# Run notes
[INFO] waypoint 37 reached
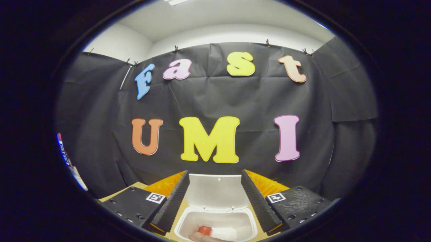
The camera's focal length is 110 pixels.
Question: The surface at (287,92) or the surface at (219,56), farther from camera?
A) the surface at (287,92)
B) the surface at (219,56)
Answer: B

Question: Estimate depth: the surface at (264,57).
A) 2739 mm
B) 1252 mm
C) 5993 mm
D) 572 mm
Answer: D

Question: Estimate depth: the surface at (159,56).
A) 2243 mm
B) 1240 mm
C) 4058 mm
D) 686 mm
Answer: D

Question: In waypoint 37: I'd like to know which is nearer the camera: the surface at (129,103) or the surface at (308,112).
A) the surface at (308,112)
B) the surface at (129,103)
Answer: A

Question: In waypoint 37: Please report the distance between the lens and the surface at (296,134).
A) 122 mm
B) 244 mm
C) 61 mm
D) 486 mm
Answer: D

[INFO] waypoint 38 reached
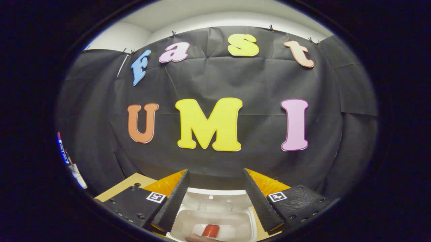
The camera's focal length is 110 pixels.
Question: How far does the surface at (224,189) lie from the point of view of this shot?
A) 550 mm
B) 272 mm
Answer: A

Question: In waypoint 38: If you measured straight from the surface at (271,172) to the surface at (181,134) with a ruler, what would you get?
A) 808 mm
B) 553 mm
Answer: B

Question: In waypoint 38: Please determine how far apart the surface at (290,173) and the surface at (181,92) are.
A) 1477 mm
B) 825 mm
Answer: B

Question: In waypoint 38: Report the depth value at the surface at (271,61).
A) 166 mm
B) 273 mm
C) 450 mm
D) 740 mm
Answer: C

